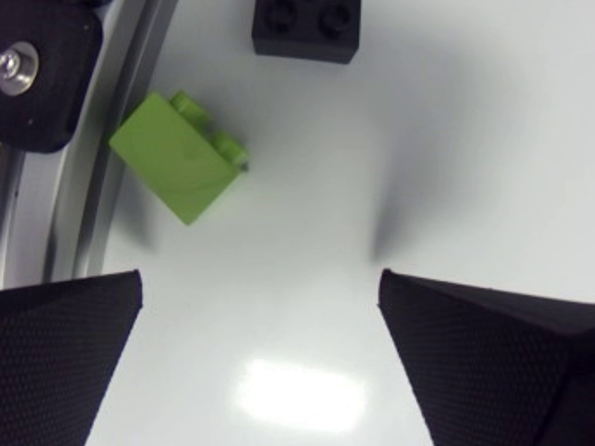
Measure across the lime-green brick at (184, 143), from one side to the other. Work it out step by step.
Physical size: about 2.5 cm
Edges: (145, 183), (209, 120)
Size in the image = sqrt((209 - 145)^2 + (183 - 120)^2) = 90 px
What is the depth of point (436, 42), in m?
0.125
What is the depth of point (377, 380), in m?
0.129
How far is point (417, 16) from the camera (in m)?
0.125
